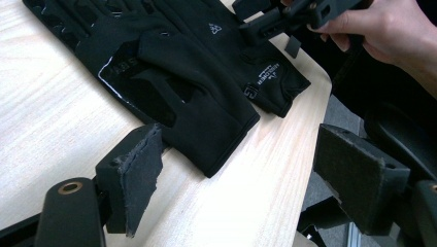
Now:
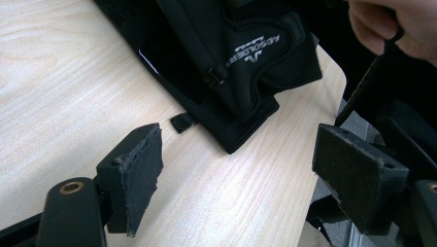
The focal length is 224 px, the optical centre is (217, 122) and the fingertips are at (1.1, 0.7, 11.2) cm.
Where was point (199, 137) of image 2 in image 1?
[172, 161]
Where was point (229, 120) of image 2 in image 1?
[206, 141]
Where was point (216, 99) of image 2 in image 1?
[191, 118]
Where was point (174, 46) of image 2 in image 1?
[139, 65]
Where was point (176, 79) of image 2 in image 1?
[143, 102]
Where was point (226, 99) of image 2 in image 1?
[201, 118]
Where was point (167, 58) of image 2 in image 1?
[131, 79]
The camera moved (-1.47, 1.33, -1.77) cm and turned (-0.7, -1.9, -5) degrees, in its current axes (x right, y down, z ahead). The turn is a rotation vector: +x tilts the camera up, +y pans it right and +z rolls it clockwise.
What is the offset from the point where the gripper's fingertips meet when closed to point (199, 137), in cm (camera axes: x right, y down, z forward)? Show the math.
Same point in image 1: (172, 161)
Lens distortion: small
With the camera's turn undone = (172, 161) rotated by (0.7, 1.9, 5) degrees = (177, 154)
Parallax in x = 177 − 199 = -22 px
Pixels from centre = 177 − 217 = -40 px
Depth = (focal length × move right − pixels from centre × move ahead) / parallax = (224 × (-1.47) − (-40) × (-1.77)) / (-22) = (-329.28 − 70.8) / (-22) = -400.08 / (-22) = 18.2 cm
Right of the camera = (x − centre x) × depth / focal length = (199 − 217) × 18.2 / 224 = -1.5 cm
Down from the camera = (y − centre y) × depth / focal length = (137 − 122) × 18.2 / 224 = 1.2 cm
From the fingertips = (right, down, depth) − fingertips = (-1.5, 1.2, 18.2) − (1.1, 0.7, 11.2) = (-2.6, 0.5, 7.0) cm
Would the fingertips close on that exact spot? no
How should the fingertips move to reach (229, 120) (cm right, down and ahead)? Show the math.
Same point in image 1: (206, 141)
Lens distortion: small
With the camera's turn undone = (206, 141) rotated by (0.7, 1.9, 5) degrees = (212, 138)
Parallax in y = 138 − 120 = 18 px
Pixels from centre = 138 − 122 = 16 px
Depth = (focal length × move down − pixels from centre × move ahead) / parallax = (224 × 1.33 − 16 × (-1.77)) / 18 = (297.92 − (-28.32)) / 18 = 326.24 / 18 = 18.1 cm
Right of the camera = (x − centre x) × depth / focal length = (229 − 217) × 18.1 / 224 = 1.0 cm
Down from the camera = (y − centre y) × depth / focal length = (120 − 122) × 18.1 / 224 = -0.2 cm
From the fingertips = (right, down, depth) − fingertips = (1.0, -0.2, 18.1) − (1.1, 0.7, 11.2) = (-0.1, -0.9, 6.9) cm
Would the fingertips close on that exact spot? no
